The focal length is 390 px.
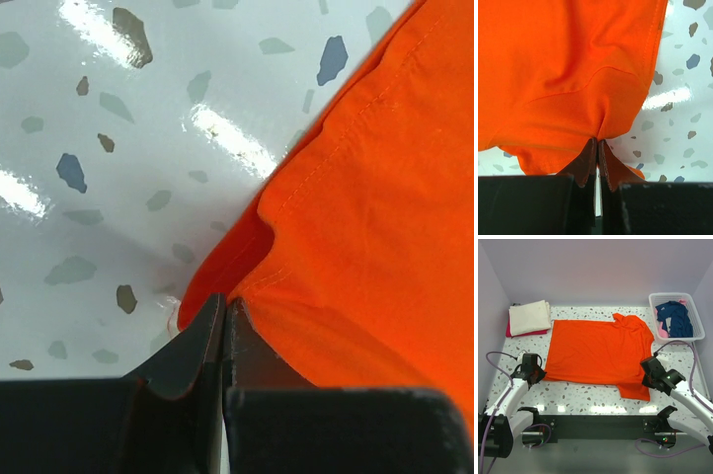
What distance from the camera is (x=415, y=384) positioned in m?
0.23

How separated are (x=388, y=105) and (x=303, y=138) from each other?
4.5cm

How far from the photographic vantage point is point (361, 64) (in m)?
0.17

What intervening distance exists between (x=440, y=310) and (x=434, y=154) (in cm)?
9.1

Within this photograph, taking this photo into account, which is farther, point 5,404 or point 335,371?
point 335,371

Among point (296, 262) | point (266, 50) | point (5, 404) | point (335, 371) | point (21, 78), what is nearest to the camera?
point (5, 404)

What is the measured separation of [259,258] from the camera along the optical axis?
0.18 m

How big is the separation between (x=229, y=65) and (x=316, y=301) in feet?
0.38

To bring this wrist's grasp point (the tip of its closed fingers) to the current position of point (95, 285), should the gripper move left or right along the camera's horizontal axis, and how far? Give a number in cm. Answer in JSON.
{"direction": "left", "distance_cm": 5.7}

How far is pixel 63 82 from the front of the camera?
14.3 centimetres

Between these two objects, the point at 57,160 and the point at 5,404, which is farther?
the point at 57,160

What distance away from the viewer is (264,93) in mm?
164

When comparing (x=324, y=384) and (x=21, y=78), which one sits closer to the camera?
(x=21, y=78)

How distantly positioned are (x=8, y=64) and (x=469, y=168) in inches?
8.42

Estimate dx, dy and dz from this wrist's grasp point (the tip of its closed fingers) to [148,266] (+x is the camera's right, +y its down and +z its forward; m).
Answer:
(-0.035, -0.013, 0.022)

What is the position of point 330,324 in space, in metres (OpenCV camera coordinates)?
(0.049, 0.046, 0.199)

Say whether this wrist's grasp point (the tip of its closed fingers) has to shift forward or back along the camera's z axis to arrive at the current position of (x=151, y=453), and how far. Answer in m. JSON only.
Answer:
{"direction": "back", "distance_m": 0.105}

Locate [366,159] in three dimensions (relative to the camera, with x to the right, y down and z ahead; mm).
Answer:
(61, -37, 181)

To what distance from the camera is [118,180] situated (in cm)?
15.7

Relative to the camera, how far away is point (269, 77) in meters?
0.16

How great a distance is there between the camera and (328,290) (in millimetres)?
194

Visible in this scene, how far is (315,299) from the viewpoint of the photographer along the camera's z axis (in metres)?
0.19

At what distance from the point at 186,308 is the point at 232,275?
0.03 m

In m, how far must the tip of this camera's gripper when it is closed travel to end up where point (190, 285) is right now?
0.03

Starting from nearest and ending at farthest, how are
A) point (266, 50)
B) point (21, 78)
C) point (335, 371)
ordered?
point (21, 78) < point (266, 50) < point (335, 371)

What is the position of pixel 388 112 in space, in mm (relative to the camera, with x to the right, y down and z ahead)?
(72, -59, 179)
